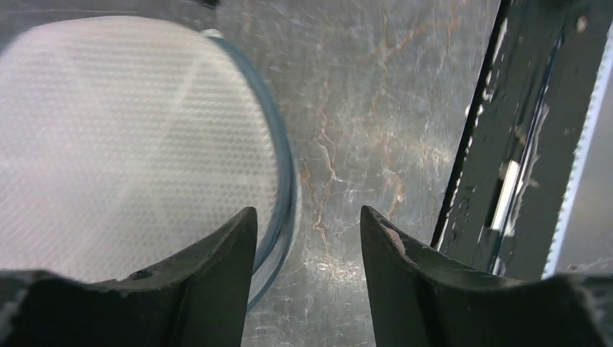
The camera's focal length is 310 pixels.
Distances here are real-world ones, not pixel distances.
how far apart the point at column 53, row 69 and the point at column 456, row 237
From the point at column 53, row 69 to the point at column 456, row 237 it is 13 inches.
what depth is the point at column 108, row 213 at
From the viewpoint of this photo, the point at column 108, row 213 is 6 inches away.
Please identify which of the point at column 53, row 69 and the point at column 456, row 237 is nearest the camera.
Between the point at column 53, row 69 and the point at column 456, row 237, the lens is nearest to the point at column 53, row 69.
How far off is the point at column 37, row 180 from whoever took this picture?
In camera coordinates, the point at column 37, row 180 has a depth of 6 inches.
Depth comparison between the point at column 358, row 111 and the point at column 34, row 236: which is farther?
Between the point at column 358, row 111 and the point at column 34, row 236, the one lying at greater depth is the point at column 358, row 111.
